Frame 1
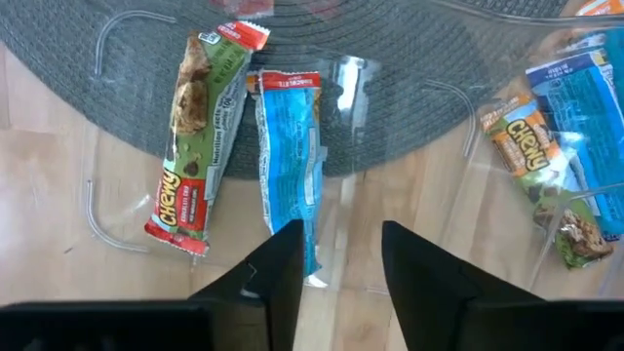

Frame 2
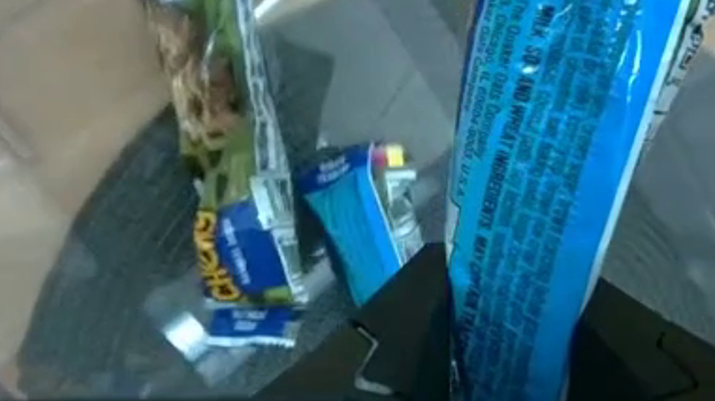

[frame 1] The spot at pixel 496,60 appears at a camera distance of 191mm.
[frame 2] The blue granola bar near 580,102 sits 70mm from the camera.
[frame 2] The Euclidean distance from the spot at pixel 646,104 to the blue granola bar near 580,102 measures 8mm.
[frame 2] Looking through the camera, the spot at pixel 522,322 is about 76mm away.
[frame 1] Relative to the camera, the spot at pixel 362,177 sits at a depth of 196mm.
